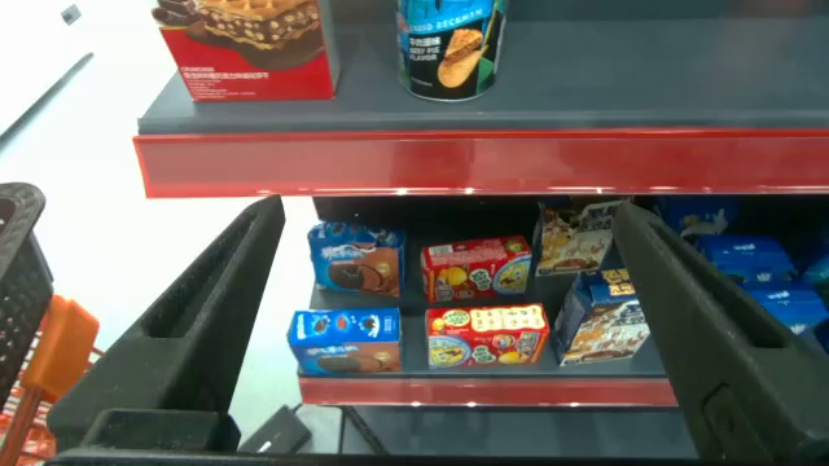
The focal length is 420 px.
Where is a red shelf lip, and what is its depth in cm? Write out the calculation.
Position in the image: (626, 161)
Edge pixels: (481, 130), (481, 193)
Size in the image = 193 - 130 = 63 px
True size ≈ 3.9 cm
Depth = focal length * true size / size in the image = 420 * 3.9 / 63 = 26.0 cm
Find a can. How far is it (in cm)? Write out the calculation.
Position in the image: (450, 30)
Edge pixels: (399, 51), (499, 51)
Size in the image = 499 - 399 = 100 px
True size ≈ 6.1 cm
Depth = focal length * true size / size in the image = 420 * 6.1 / 100 = 25.6 cm
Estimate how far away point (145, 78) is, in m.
2.175
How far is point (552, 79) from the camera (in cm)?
28.5
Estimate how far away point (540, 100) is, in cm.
27.0
